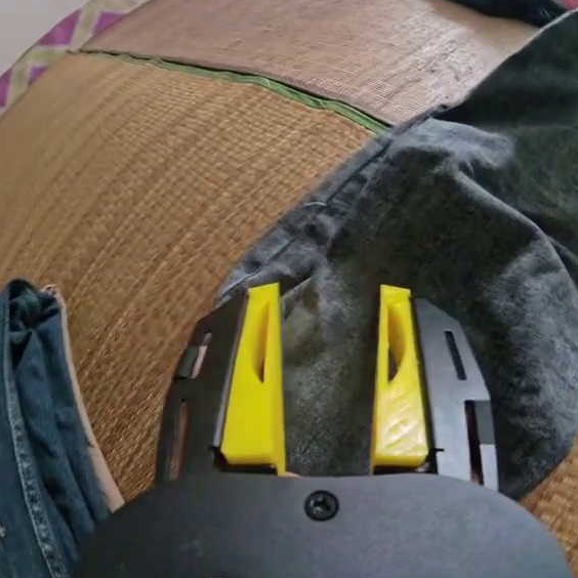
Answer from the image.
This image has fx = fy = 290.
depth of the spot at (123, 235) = 36.9 cm
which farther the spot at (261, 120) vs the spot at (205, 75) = The spot at (205, 75)
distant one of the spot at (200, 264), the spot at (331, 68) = The spot at (331, 68)
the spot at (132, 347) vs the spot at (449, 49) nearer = The spot at (132, 347)
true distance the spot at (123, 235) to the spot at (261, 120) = 25.9 cm
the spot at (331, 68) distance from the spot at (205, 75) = 26.3 cm
